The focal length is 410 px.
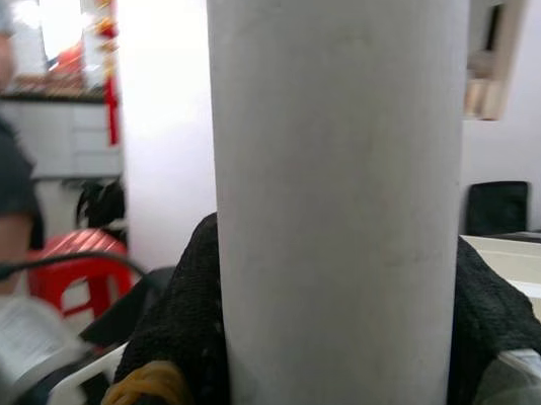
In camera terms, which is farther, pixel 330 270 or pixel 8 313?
pixel 8 313

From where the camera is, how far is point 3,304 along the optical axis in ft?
0.725

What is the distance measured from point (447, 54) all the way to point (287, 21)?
0.071 feet

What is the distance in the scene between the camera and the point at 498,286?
6.4 centimetres

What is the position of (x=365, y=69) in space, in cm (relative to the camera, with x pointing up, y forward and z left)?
(1.6, 5.0, -1.2)

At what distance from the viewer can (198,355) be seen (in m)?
0.056

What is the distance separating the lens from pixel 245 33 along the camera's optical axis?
0.177 ft

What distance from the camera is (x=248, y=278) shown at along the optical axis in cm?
5.6

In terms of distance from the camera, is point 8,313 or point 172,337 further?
point 8,313

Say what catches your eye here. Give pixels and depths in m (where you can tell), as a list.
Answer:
- red stool (79, 264)
- leg (337, 218): 0.052 m

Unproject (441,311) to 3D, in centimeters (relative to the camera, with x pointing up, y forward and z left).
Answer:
(-1.5, 5.6, -2.4)

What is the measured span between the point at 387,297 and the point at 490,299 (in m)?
0.020

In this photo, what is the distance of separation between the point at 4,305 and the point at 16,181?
0.833 metres

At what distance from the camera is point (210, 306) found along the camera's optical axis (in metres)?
0.062

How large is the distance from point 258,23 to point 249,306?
37 mm

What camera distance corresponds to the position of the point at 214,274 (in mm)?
66

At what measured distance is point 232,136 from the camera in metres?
0.057

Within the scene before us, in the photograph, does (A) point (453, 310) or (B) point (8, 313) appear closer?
(A) point (453, 310)
